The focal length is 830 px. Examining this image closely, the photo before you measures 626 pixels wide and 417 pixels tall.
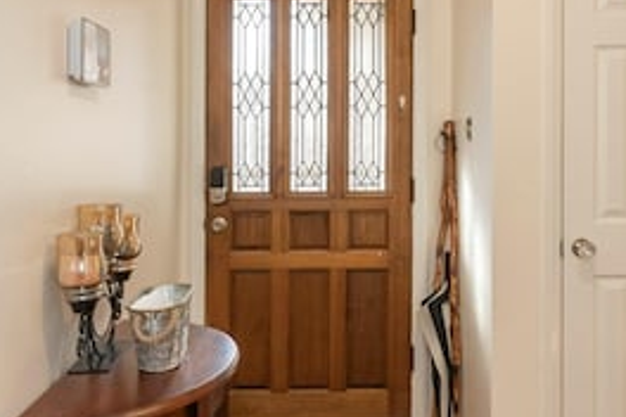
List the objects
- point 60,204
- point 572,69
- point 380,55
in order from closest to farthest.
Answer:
point 60,204 → point 572,69 → point 380,55

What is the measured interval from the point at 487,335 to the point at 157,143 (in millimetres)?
1450

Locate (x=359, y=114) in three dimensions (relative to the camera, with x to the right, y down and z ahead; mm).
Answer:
(225, -448, 3930)

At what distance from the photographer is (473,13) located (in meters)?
3.34

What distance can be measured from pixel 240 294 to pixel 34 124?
229cm

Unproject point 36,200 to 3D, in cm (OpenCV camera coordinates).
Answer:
(-58, -2, 181)

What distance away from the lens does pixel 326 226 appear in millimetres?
3966

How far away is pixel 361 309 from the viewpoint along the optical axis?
13.1 feet

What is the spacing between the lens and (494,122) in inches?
116

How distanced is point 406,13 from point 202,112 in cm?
107

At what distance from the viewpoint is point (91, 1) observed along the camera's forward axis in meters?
2.25

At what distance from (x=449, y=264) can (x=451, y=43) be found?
103 cm

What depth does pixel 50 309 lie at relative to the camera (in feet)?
6.36

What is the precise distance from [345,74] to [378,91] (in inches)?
6.9

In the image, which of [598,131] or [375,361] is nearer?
[598,131]

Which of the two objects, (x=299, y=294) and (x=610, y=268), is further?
(x=299, y=294)

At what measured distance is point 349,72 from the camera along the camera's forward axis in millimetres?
3918

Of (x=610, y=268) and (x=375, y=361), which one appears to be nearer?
(x=610, y=268)

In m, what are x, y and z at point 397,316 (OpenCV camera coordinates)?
(0.41, 0.51, 3.97)

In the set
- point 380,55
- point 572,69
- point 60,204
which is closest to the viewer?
point 60,204

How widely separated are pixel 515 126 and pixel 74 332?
1.67 metres

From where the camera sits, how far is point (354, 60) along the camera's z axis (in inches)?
154

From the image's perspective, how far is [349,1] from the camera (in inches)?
154
